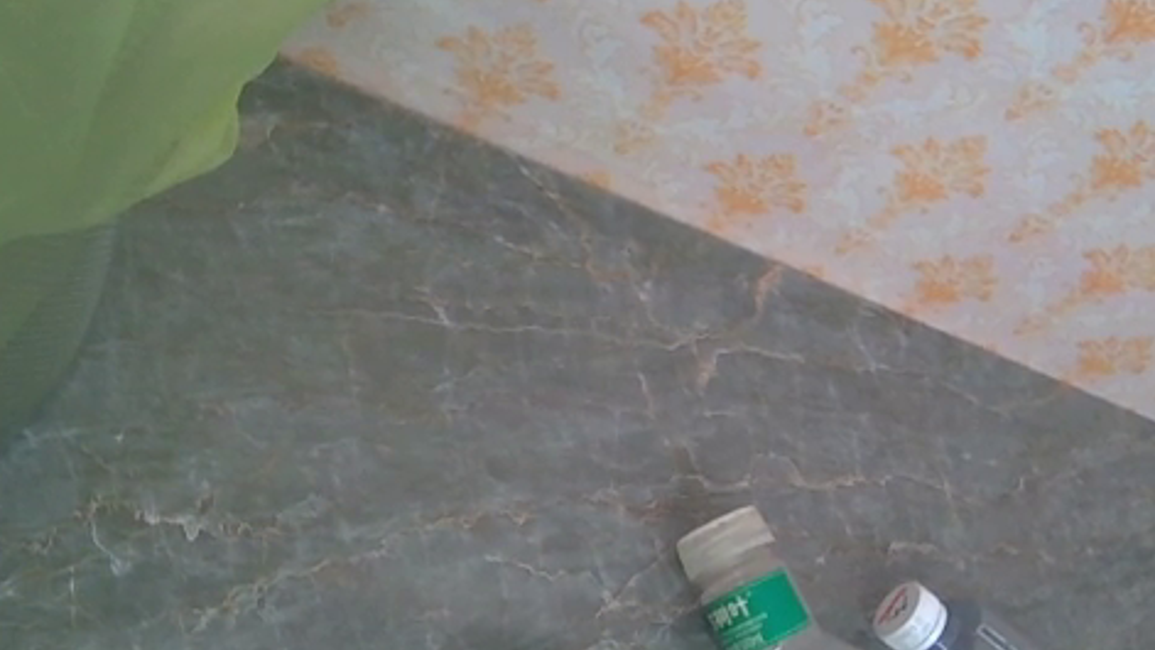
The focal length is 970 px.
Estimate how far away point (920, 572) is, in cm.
51.3
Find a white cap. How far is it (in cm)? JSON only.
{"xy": [911, 619], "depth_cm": 44.4}
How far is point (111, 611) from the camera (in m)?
0.32
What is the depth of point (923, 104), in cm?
44.6
